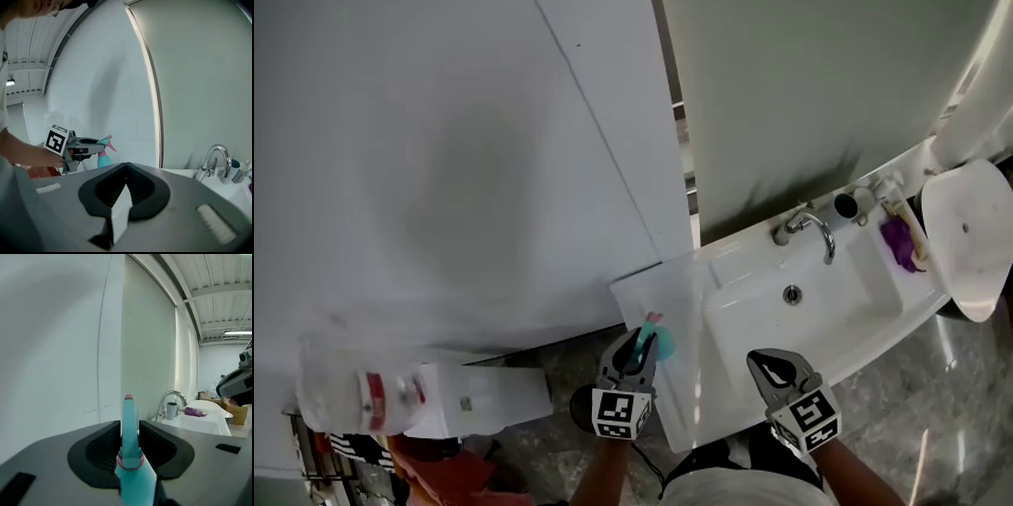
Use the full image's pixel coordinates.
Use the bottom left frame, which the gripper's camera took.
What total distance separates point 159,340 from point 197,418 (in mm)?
854

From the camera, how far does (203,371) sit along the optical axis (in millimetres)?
3385

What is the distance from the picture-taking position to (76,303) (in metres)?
0.197

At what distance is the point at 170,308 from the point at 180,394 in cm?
168.5

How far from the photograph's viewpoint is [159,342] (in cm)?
90.7

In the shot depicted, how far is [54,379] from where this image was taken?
0.188 m

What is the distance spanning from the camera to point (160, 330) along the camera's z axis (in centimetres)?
91.4

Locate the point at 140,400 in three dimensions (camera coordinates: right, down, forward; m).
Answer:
(0.113, 0.162, 0.687)

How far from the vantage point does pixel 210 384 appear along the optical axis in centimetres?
322.3

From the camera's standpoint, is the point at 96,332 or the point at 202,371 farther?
the point at 202,371

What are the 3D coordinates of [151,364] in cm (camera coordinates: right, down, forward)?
(23.0, -14.4, 78.8)

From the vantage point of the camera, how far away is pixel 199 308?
1.666m

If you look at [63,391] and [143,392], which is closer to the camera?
[63,391]

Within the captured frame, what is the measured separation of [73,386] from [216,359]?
5.205 m

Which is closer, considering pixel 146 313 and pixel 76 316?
pixel 76 316

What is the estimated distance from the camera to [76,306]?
0.199 meters

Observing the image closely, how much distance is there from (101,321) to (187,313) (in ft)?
8.429
